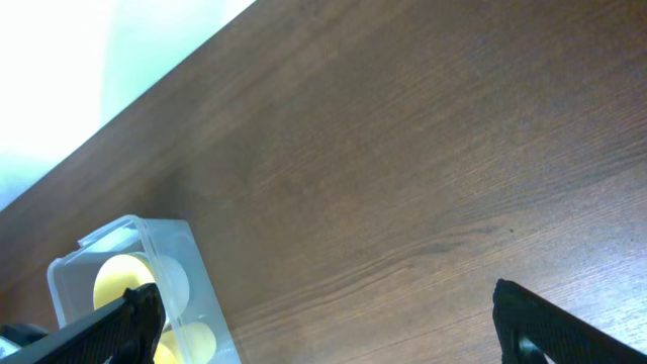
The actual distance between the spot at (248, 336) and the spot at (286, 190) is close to 20.6 cm.
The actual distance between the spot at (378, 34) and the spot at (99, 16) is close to 34.1 cm.
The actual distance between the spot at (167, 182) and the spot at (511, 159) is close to 47.2 cm.
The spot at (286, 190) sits 43.7 cm from the camera.
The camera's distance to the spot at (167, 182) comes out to 51.1 cm.
